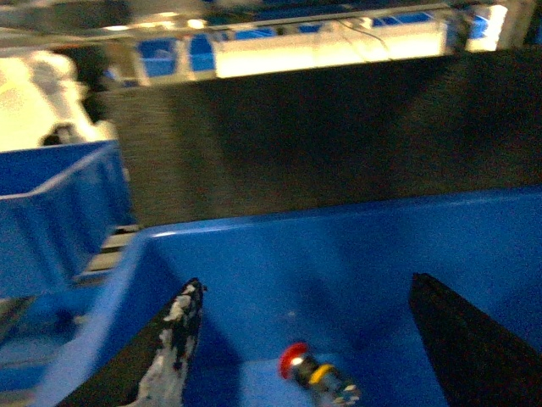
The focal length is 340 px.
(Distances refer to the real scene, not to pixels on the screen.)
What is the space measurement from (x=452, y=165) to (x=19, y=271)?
1.773ft

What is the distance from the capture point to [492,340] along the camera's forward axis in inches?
2.83

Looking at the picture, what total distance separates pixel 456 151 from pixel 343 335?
0.642 ft

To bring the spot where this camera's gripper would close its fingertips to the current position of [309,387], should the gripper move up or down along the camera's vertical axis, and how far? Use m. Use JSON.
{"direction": "down", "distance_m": 0.124}

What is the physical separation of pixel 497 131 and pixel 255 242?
207 mm

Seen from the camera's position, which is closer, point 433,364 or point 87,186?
point 433,364

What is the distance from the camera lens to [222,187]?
10.53 inches

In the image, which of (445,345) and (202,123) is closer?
(445,345)

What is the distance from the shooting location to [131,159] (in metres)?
0.252

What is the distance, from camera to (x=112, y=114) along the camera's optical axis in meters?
0.241

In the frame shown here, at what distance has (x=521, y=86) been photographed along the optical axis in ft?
0.828

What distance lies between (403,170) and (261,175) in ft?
0.370

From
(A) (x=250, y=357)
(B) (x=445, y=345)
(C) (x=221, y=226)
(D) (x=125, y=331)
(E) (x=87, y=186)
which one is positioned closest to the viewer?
(B) (x=445, y=345)

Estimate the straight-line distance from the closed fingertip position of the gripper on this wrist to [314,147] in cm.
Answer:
17.5

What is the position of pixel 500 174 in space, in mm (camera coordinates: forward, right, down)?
(284, 181, -31)

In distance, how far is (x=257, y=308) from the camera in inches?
12.10

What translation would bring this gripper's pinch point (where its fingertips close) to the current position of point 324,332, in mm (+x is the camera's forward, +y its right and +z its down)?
(231, 34, 94)

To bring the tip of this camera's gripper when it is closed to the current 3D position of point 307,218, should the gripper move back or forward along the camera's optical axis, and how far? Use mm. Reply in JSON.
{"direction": "forward", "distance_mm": 167}

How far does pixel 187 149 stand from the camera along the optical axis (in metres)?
0.252

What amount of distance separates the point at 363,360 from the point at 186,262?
19.7 cm

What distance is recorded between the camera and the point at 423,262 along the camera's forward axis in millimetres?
297

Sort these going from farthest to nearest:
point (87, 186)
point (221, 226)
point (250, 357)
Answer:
point (87, 186)
point (250, 357)
point (221, 226)

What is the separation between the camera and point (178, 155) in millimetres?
253

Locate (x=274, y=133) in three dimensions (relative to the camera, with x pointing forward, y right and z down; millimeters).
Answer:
(251, -4, -57)

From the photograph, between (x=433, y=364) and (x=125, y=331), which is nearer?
(x=433, y=364)

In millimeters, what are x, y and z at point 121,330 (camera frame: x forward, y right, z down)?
(220, -102, 76)

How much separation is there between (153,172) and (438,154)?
0.719 feet
